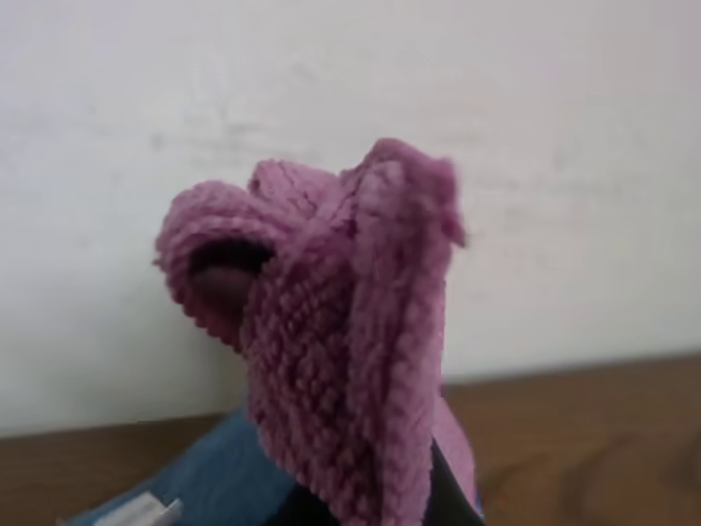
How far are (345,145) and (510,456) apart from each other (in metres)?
0.228

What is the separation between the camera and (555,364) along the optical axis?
41.4 centimetres

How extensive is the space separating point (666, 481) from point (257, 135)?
1.172 ft

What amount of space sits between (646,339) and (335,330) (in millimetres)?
489

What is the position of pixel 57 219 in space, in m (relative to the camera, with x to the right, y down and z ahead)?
(-0.136, -0.020, 0.228)

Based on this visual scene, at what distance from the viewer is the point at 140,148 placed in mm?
221

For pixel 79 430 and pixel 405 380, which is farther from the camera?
pixel 79 430

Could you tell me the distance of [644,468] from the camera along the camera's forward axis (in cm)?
32.7

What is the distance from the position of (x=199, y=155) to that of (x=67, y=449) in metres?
0.167

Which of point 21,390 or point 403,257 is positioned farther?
point 21,390

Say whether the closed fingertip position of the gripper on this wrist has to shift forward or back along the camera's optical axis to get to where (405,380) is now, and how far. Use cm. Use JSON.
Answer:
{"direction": "back", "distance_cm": 3.2}

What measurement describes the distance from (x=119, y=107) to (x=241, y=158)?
56 mm

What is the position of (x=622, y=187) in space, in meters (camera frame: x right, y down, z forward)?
(0.197, -0.054, 0.331)

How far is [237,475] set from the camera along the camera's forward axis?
0.193 m

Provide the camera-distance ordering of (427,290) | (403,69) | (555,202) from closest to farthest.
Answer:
(427,290) → (403,69) → (555,202)

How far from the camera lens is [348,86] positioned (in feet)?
0.766

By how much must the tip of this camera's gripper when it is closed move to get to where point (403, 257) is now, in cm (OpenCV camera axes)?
(0.3, -3.4, -3.2)

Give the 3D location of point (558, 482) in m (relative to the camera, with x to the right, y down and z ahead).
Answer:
(0.136, 0.144, 0.301)

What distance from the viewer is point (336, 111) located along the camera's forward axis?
23.9 cm

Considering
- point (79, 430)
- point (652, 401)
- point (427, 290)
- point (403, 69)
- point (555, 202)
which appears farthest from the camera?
point (652, 401)

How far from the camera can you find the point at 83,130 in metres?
0.210

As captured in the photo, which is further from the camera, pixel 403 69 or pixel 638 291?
pixel 638 291

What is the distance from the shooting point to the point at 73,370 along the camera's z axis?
0.273 metres

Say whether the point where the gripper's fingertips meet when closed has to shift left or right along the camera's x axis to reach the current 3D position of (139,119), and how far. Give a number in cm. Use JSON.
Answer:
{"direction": "left", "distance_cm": 9.7}

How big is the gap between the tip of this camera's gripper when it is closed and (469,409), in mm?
265

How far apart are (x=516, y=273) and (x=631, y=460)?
159mm

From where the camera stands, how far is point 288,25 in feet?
0.689
